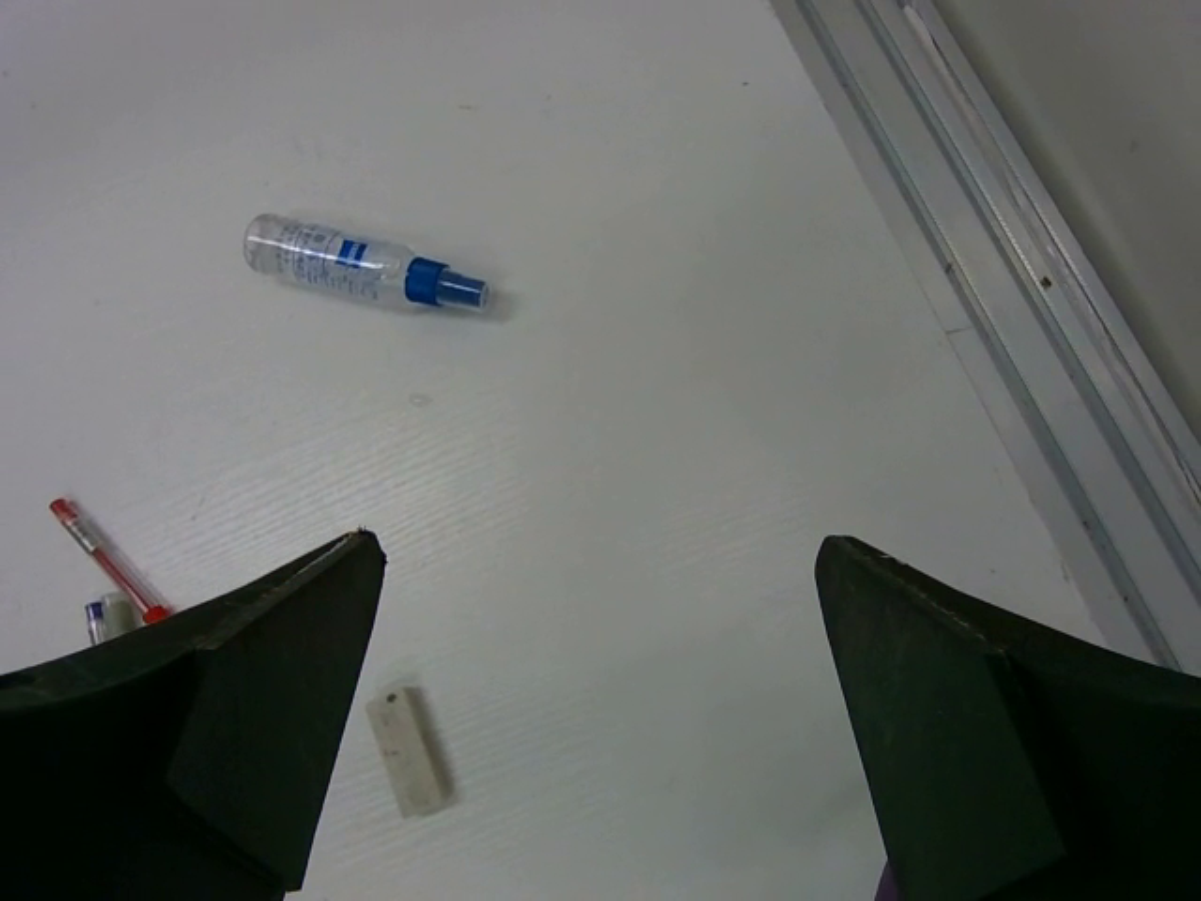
Width of the small bottle @ (310, 254) greater than 2 cm? -> yep
Depth of the small bottle @ (310, 254) from the viewer? Answer in a sentence. -> From the lens, the small bottle @ (310, 254) is about 37.0 cm away.
Work out how far the red pen @ (81, 530) is from the camera's viewpoint. Answer in a sentence. -> The z-distance from the camera to the red pen @ (81, 530) is 37.7 cm.
